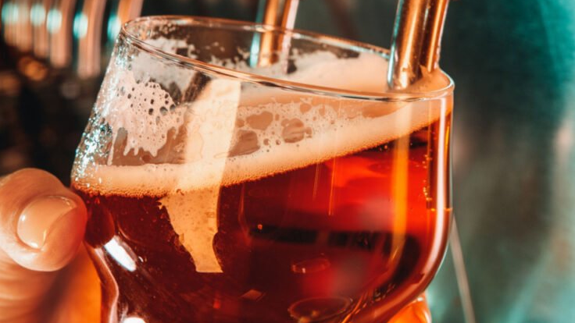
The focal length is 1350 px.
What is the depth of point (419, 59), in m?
0.344
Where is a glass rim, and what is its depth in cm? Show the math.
Location: (271, 79)
Edges: (123, 28), (449, 93)
Size in pixels = sqrt((449 - 123)**2 + (93 - 28)**2) = 332 px
Physical size ~ 8.7 cm
Depth = focal length * physical size / size in pixels = 1350 * 8.7 / 332 = 35.4 cm
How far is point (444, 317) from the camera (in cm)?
60.1
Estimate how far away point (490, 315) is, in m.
0.562
